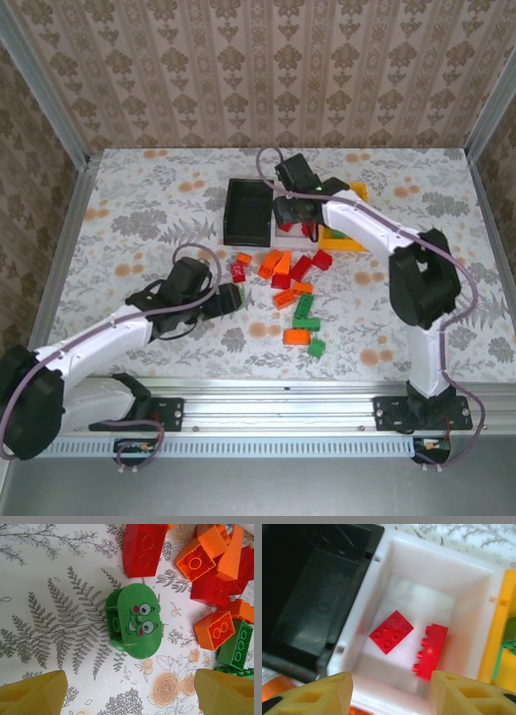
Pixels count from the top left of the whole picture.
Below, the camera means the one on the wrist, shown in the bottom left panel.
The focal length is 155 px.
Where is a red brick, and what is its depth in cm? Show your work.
Position in the image: (143, 548)
Endpoints: (123, 549), (161, 552)
Span in the image = √((161 − 123)² + (552 − 549)²) = 38 px
Physical span ≈ 3.6 cm
Distance = focal length × physical span ÷ span in the image = 155 × 3.6 ÷ 38 = 14.7 cm
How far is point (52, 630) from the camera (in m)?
0.127
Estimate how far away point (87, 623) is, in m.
0.140
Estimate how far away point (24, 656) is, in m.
0.119
